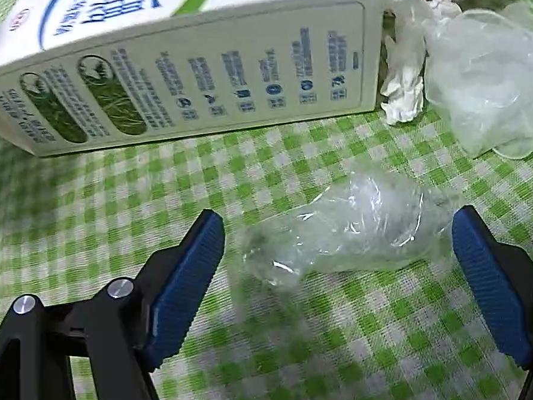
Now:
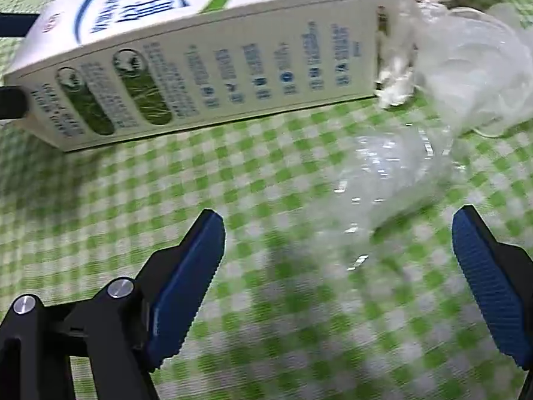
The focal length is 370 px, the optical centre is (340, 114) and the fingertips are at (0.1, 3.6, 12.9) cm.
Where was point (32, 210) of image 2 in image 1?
[9, 214]
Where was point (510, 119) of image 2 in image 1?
out of view
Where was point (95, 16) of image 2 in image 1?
[61, 14]
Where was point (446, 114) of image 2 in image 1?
[464, 132]
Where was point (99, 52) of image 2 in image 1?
[63, 57]
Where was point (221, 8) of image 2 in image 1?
[198, 10]
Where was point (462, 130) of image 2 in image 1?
[480, 150]
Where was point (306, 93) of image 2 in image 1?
[296, 106]
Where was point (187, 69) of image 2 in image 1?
[160, 78]
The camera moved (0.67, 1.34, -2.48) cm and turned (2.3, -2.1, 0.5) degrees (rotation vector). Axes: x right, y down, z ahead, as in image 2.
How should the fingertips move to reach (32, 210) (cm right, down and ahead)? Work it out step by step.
Match in image 1: (9, 214)
Lens distortion: too large to triangulate
Depth by eye ≈ 15.8 cm
Right of the camera ≈ -18.4 cm
Down from the camera ≈ 5.8 cm
From the fingertips = (right, down, depth) - fingertips = (-18.4, 5.8, 15.8) - (0.1, 3.6, 12.9) = (-18.5, 2.2, 2.9) cm
Between the fingers? no
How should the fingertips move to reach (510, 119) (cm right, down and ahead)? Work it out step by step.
Match in image 1: out of view, so can't triangulate
Depth by eye ≈ 16.4 cm
Right of the camera ≈ 8.1 cm
Down from the camera ≈ 0.3 cm
From the fingertips = (right, down, depth) - fingertips = (8.1, 0.3, 16.4) - (0.1, 3.6, 12.9) = (8.0, -3.3, 3.5) cm
Between the fingers? no
